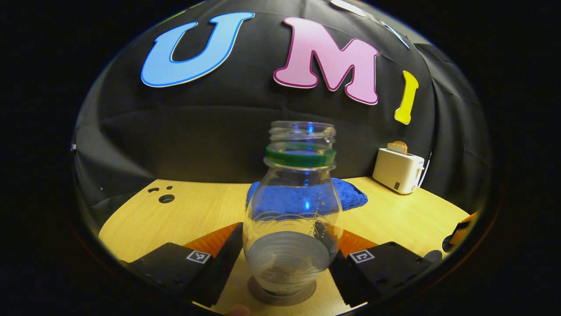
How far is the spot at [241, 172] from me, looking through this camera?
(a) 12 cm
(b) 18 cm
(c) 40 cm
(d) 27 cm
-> c
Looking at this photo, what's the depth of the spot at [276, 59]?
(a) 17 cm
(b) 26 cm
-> b
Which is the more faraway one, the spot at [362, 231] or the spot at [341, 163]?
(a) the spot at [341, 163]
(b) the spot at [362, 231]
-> a
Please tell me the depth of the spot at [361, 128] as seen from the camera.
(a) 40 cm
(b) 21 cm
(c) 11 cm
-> a
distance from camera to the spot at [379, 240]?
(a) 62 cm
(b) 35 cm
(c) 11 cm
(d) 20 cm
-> d
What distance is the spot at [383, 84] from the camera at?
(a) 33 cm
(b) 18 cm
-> a
